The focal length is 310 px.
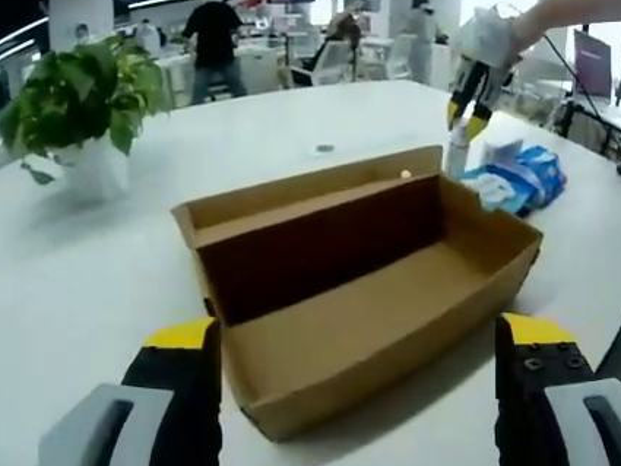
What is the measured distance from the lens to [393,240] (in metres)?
0.357

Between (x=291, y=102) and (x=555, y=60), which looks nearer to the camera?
(x=291, y=102)

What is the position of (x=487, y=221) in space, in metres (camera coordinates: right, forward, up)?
(0.191, 0.297, 0.008)

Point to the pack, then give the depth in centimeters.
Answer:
(517,180), 41.8 centimeters

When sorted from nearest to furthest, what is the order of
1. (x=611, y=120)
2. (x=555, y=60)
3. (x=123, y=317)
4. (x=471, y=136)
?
(x=123, y=317) → (x=471, y=136) → (x=611, y=120) → (x=555, y=60)

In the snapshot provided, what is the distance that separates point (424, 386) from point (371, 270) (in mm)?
149

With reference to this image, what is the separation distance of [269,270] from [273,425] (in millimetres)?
155

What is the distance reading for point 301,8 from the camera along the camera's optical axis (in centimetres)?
295.9

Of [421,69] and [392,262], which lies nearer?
[392,262]

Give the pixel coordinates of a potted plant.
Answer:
(85, 110)

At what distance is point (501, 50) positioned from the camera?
27.8 cm

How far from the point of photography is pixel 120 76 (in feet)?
1.425

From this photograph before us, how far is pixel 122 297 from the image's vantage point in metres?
0.324

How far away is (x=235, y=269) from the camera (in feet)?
0.939

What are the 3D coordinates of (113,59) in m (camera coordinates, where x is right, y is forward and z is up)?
(-0.345, 0.377, 0.263)

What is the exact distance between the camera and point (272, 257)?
0.298 m

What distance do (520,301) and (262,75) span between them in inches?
122.28

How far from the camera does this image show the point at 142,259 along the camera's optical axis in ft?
1.239

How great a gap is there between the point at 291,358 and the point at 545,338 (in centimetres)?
22.3
